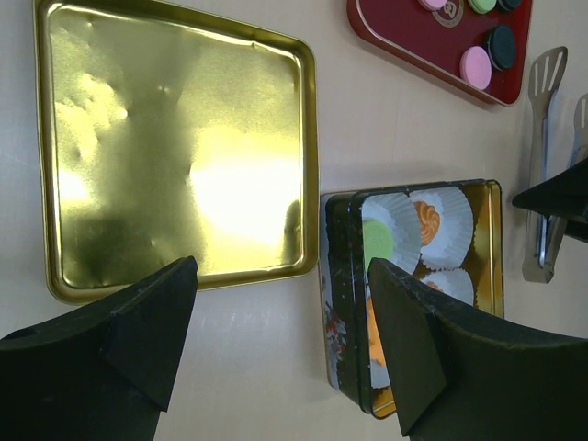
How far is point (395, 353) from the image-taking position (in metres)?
0.112

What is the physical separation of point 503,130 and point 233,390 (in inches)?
15.59

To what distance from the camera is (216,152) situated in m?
0.245

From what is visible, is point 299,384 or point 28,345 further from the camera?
point 299,384

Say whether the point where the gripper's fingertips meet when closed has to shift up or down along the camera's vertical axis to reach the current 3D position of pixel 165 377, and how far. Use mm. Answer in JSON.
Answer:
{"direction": "down", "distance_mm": 32}

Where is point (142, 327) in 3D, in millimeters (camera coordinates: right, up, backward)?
(-42, -28, -98)

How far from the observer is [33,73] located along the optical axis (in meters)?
0.194

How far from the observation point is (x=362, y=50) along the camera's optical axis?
0.303 meters

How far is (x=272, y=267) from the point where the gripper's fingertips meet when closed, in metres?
0.122

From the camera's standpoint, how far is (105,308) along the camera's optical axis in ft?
0.302

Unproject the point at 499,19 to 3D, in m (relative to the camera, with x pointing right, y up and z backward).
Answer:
(0.220, 0.224, -0.386)

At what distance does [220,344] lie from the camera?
0.255 m

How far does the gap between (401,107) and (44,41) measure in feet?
0.884

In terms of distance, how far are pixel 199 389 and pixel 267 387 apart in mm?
54

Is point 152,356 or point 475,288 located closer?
point 152,356

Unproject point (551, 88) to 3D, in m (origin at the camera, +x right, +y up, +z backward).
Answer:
(0.303, 0.162, -0.421)

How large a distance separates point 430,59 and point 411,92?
0.040 m

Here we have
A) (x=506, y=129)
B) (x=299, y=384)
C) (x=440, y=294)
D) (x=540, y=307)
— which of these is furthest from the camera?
(x=540, y=307)

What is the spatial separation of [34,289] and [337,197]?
0.647 ft

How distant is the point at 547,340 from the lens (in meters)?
0.062

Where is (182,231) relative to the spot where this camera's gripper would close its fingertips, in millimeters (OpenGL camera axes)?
(-69, 13, -87)

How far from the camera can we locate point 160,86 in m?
0.225

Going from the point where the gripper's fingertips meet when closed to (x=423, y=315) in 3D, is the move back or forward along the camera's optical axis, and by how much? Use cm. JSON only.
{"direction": "back", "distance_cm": 6.1}

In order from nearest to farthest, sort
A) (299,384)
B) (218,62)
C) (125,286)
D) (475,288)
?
1. (125,286)
2. (218,62)
3. (299,384)
4. (475,288)

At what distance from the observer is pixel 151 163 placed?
22.5 centimetres

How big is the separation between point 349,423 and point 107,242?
25.4cm

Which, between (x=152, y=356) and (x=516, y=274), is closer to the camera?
(x=152, y=356)
